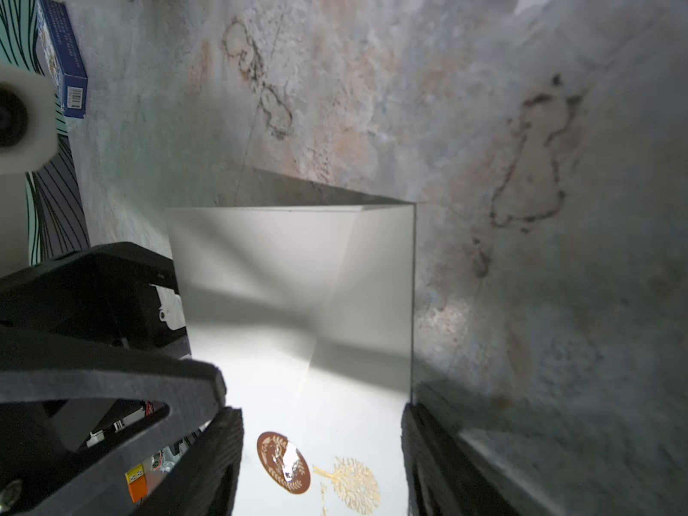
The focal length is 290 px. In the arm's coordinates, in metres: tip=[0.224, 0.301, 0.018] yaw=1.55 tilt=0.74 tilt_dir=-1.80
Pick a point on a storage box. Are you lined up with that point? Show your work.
Storage box: at (58, 41)
Where the gripper would land if lowered straight down: (349, 389)
Gap right in the picture ≈ -0.317 m
Gap up in the picture ≈ 0.160 m
Picture right, in the arm's axes = (cos(yaw), sin(yaw)) = (cos(1.55), sin(1.55)) = (0.021, 1.000)
Picture up, in the arm's axes = (-sin(yaw), cos(yaw)) = (-1.000, 0.021)
Move = gap right × picture right + gap up × picture up = -0.317 × (0.021, 1.000) + 0.160 × (-1.000, 0.021) = (-0.167, -0.314) m
Goal = tip + move = (0.224, 0.301) + (-0.167, -0.314) = (0.057, -0.013) m
Length of the move = √((-0.167)² + (-0.314)²) = 0.356 m
Lined up (within 0.02 m)? 0.356 ≥ 0.02, so no
